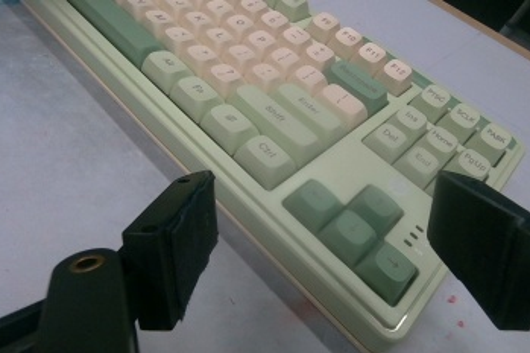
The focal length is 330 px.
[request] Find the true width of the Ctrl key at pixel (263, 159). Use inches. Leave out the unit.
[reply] 0.9
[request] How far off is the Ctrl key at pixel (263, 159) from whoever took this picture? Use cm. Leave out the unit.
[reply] 13.8
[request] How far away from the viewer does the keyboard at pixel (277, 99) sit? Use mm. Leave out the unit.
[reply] 166
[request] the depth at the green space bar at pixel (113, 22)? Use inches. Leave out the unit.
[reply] 6.7
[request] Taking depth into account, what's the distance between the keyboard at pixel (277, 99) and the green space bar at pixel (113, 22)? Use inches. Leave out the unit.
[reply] 3.8
